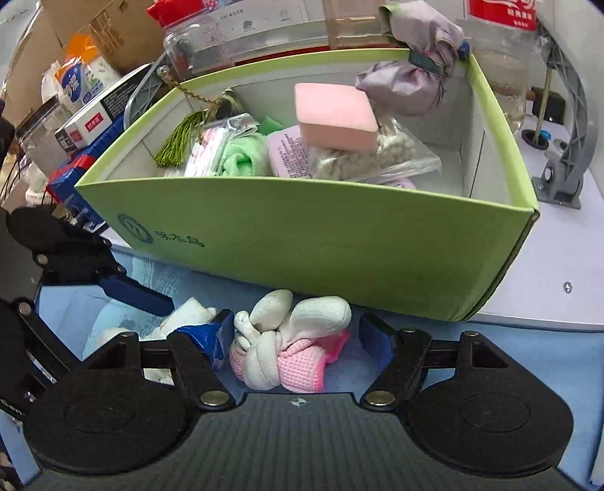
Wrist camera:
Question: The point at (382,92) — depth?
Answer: 0.144 m

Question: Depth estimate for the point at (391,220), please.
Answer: 0.087 m

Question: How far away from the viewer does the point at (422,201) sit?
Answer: 0.075 m

